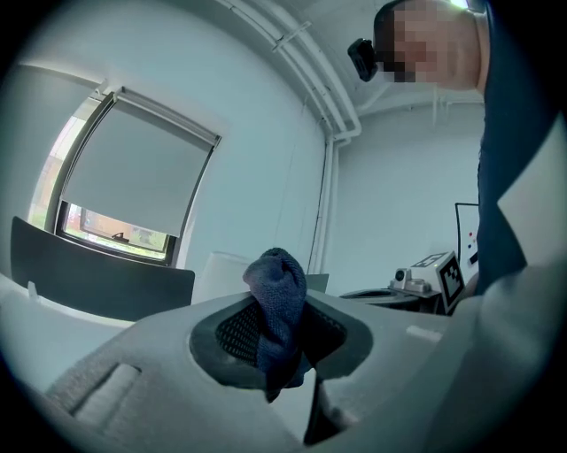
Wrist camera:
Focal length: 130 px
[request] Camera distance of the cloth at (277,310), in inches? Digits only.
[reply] 3.1
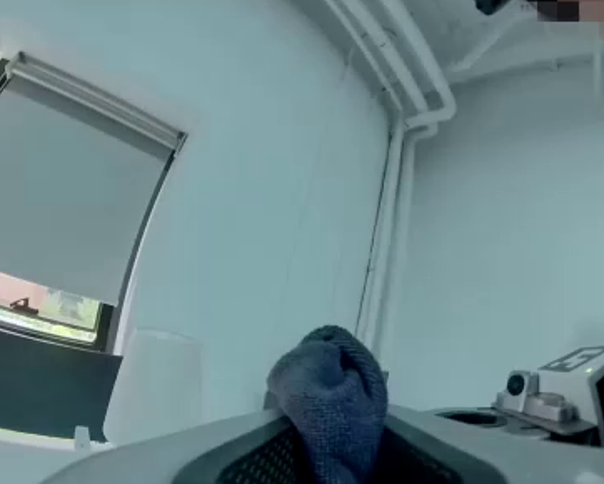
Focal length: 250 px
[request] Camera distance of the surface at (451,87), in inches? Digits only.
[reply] 71.8
